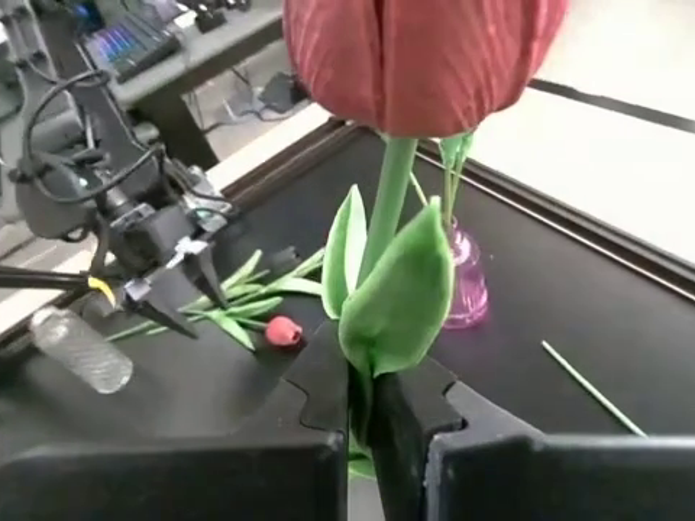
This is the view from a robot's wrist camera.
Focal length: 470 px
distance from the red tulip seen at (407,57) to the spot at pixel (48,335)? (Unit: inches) 22.7 inches
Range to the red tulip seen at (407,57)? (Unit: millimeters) 71 millimeters
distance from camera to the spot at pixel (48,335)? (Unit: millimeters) 514 millimeters
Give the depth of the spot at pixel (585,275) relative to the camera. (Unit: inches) 20.2 inches
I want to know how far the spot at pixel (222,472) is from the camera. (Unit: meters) 0.034 meters
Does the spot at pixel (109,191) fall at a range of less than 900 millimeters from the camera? yes
